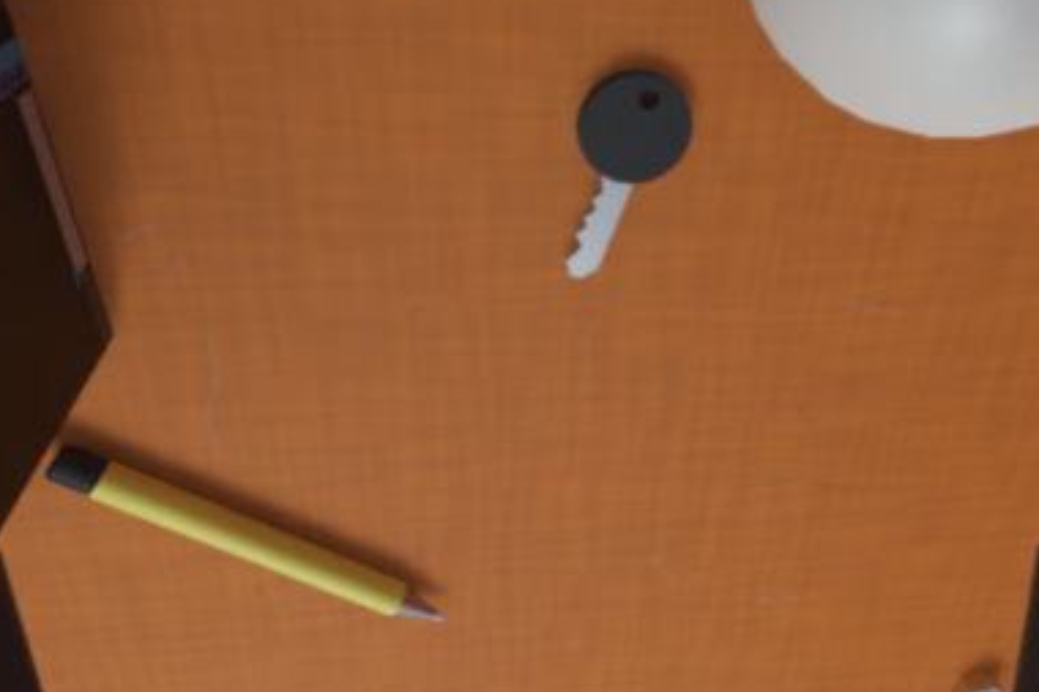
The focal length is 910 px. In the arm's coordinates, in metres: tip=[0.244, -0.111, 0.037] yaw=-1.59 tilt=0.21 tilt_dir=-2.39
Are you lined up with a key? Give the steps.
Key: at (624, 149)
Spot straight below the gripper: (487, 180)
Error right in the image ≈ 0.027 m
Error up in the image ≈ 0.007 m
Image right, in the arm's axes = (cos(yaw), sin(yaw)) = (cos(-1.59), sin(-1.59)) = (-0.019, -1.000)
Image up, in the arm's axes = (-sin(yaw), cos(yaw)) = (1.000, -0.019)
Move = error right × image right + error up × image up = 0.027 × (-0.019, -1.000) + 0.007 × (1.000, -0.019) = (0.006, -0.027) m
Goal = tip + move = (0.244, -0.111) + (0.006, -0.027) = (0.250, -0.138) m
Distance to move = √(0.006² + (-0.027)²) = 0.028 m
Lined up (within 0.02 m)? 0.028 ≥ 0.02, so no
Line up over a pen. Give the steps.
Pen: at (231, 531)
Spot straight below the gripper: (487, 180)
Error right in the image ≈ -0.064 m
Error up in the image ≈ -0.077 m
Image right, in the arm's axes = (cos(yaw), sin(yaw)) = (cos(-1.59), sin(-1.59)) = (-0.019, -1.000)
Image up, in the arm's axes = (-sin(yaw), cos(yaw)) = (1.000, -0.019)
Move = error right × image right + error up × image up = -0.064 × (-0.019, -1.000) + (-0.077) × (1.000, -0.019) = (-0.076, 0.065) m
Goal = tip + move = (0.244, -0.111) + (-0.076, 0.065) = (0.168, -0.046) m
Distance to move = √((-0.076)² + 0.065²) = 0.100 m
Lined up before moving (within 0.02 m)? 0.100 ≥ 0.02, so no
